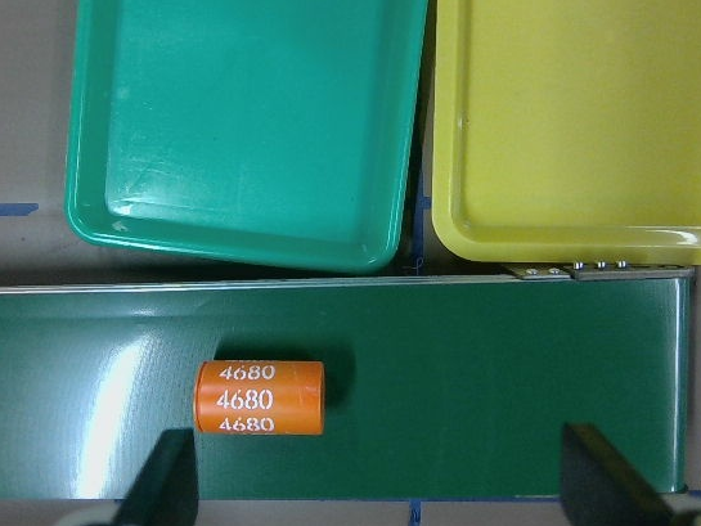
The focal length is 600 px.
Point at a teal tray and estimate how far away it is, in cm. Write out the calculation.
Pixel: (247, 49)
Edge pixels: (75, 67), (414, 95)
Size in pixels = √((414 - 75)² + (95 - 67)²) = 340 px
Real size ≈ 25.0 cm
Distance from the camera = focal length × real size / size in pixels = 600 × 25.0 / 340 = 44.1 cm
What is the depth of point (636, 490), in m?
0.112
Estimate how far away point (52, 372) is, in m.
0.415
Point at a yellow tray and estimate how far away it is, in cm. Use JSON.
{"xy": [585, 140], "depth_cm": 45.2}
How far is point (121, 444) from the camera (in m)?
0.419
